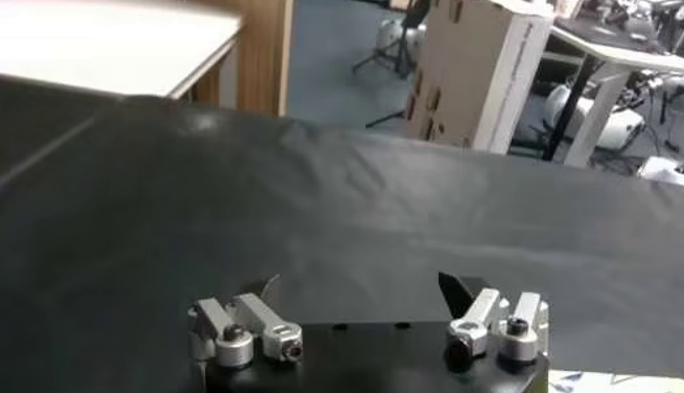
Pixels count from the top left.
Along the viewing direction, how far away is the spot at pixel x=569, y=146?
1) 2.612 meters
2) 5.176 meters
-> 1
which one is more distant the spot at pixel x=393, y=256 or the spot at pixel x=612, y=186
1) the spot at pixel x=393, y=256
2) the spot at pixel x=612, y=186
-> 2
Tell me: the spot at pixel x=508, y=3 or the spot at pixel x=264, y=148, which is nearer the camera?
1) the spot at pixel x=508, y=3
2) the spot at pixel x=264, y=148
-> 2
